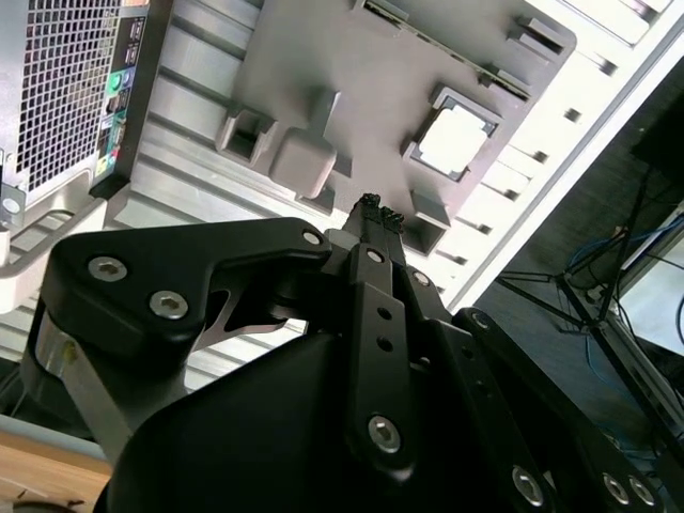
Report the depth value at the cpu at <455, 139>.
It's roughly 13.1 inches from the lens.
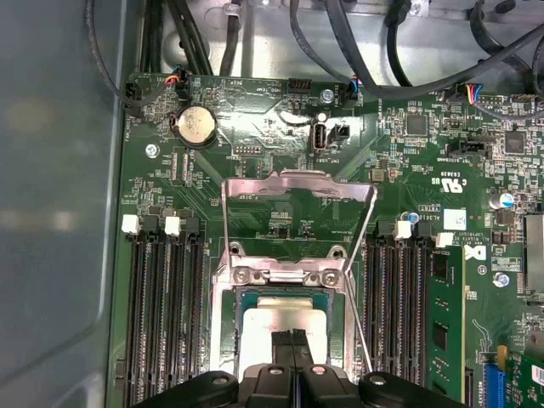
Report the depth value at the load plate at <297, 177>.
It's roughly 4.9 inches from the lens.
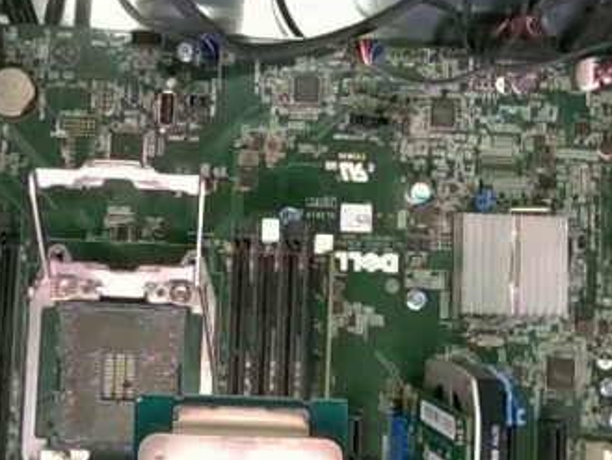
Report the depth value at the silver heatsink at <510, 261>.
It's roughly 12.4 inches from the lens.
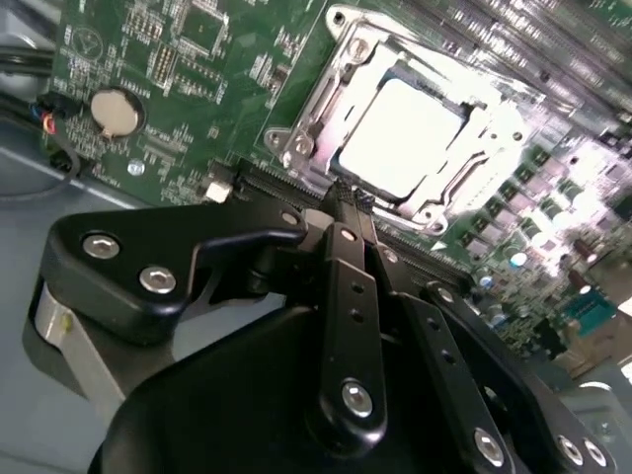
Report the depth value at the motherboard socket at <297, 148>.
It's roughly 6.9 inches from the lens.
